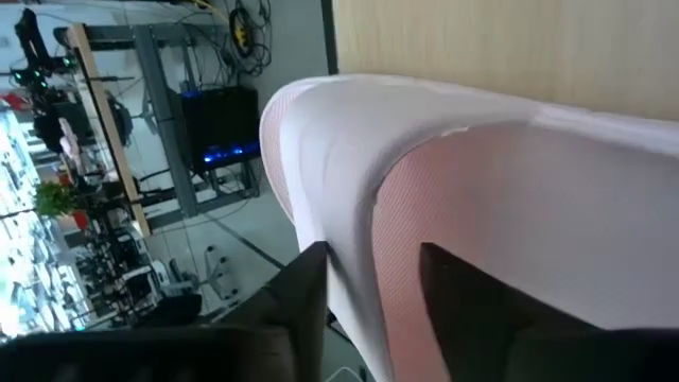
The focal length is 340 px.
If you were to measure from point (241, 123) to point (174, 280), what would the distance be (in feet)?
7.314

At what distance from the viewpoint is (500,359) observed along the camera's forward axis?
0.199ft

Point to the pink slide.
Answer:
(355,249)

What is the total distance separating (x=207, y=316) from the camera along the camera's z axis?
140.80 inches

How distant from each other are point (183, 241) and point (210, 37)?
2.411 metres

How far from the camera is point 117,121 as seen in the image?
1.994 metres

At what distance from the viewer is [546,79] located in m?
0.096

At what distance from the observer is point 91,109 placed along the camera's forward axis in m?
1.987

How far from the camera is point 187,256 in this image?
12.619 feet

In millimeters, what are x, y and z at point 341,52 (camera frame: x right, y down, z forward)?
(-1, -63, 153)

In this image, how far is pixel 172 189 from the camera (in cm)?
249.6

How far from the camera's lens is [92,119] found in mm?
2024

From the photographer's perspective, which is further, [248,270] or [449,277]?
[248,270]

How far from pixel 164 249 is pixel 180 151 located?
2181 mm

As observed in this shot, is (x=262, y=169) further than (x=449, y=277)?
Yes

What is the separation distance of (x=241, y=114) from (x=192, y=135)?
33.2 cm

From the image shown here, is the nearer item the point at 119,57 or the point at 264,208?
the point at 119,57

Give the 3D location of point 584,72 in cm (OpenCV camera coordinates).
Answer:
(6.3, -3.2, 8.9)
